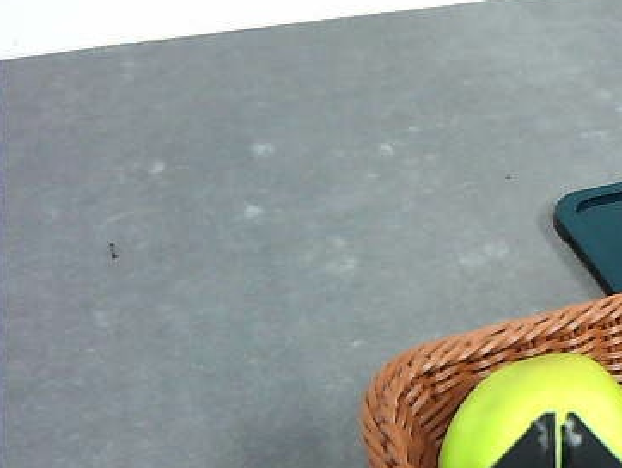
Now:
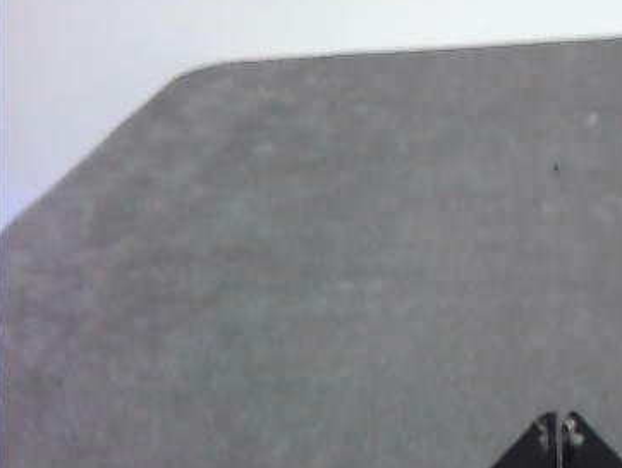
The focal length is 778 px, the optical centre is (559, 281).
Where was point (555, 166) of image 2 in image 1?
[111, 247]
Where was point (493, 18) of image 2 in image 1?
[19, 26]
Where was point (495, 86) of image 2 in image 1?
[30, 126]
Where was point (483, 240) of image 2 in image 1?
[16, 381]
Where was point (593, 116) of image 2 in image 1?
[159, 163]
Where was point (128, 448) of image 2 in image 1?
out of view
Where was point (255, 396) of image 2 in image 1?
out of view
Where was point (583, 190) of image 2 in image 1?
[146, 281]
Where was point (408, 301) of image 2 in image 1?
out of view
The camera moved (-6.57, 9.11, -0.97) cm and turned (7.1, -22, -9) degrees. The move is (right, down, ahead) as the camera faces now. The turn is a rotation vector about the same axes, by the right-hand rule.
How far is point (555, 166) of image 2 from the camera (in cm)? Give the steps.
Match in image 1: (111, 247)
Lens distortion: small
With the camera's turn undone = (111, 247) rotated by (-7.1, 22, 9) degrees = (452, 303)
Disparity in y = 303 − 166 = 137 px
Pixels from centre = 303 − 281 = 22 px
Depth = (focal length × move down − pixels from centre × move ahead) / disparity = (778 × 9.11 − 22 × (-0.97)) / 137 = (7087.58 − (-21.34)) / 137 = 7108.92 / 137 = 51.9 cm
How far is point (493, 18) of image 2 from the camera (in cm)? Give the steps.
Match in image 1: (19, 26)
Lens distortion: small
With the camera's turn undone = (19, 26) rotated by (-7.1, 22, 9) degrees = (421, 114)
Disparity in y = 114 − 18 = 96 px
Pixels from centre = 114 − 281 = -167 px
Depth = (focal length × move down − pixels from centre × move ahead) / disparity = (778 × 9.11 − (-167) × (-0.97)) / 96 = (7087.58 − 161.99) / 96 = 6925.59 / 96 = 72.1 cm
